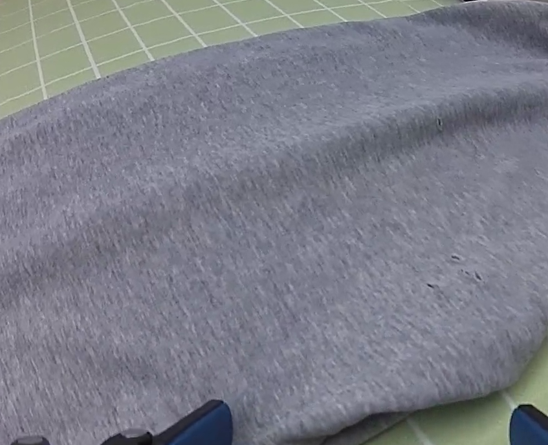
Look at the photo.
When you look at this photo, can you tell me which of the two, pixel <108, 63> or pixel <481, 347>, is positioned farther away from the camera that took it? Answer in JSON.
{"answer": "pixel <108, 63>"}
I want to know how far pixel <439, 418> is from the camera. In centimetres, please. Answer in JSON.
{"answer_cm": 15.6}
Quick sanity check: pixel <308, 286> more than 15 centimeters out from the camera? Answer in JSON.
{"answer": true}
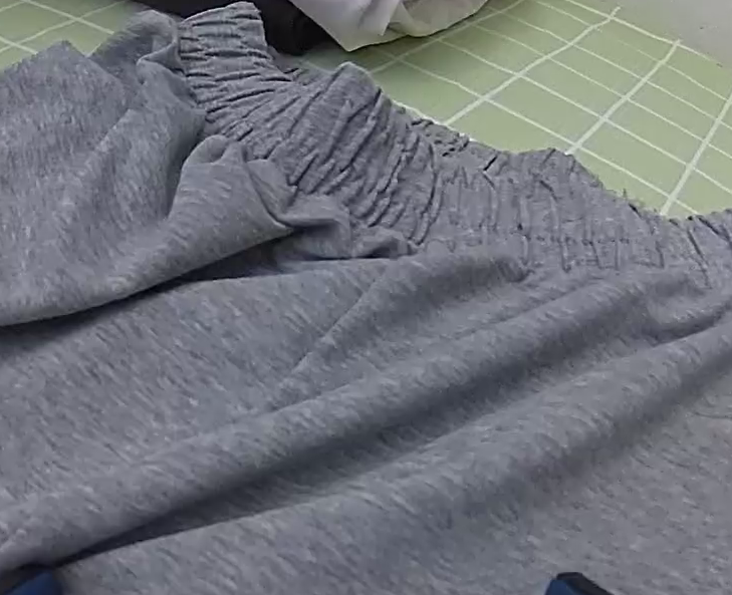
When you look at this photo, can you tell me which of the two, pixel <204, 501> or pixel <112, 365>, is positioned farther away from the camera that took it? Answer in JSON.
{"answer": "pixel <112, 365>"}
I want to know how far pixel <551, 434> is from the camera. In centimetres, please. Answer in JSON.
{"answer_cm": 17.2}
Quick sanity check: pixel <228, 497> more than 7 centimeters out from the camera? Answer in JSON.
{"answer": true}
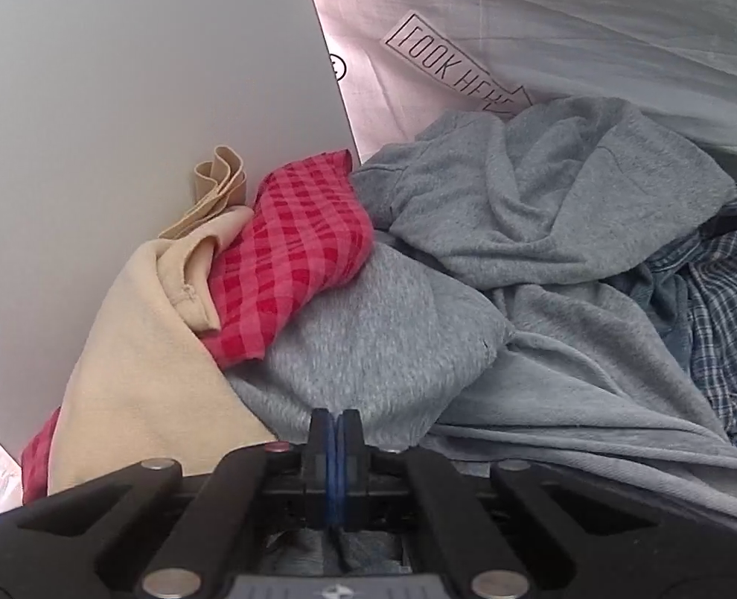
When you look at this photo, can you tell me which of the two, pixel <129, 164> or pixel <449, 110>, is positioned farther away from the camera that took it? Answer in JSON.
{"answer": "pixel <449, 110>"}
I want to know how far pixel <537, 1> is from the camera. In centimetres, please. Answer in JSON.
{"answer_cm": 37.5}
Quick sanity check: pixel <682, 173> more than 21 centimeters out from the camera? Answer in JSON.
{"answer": true}
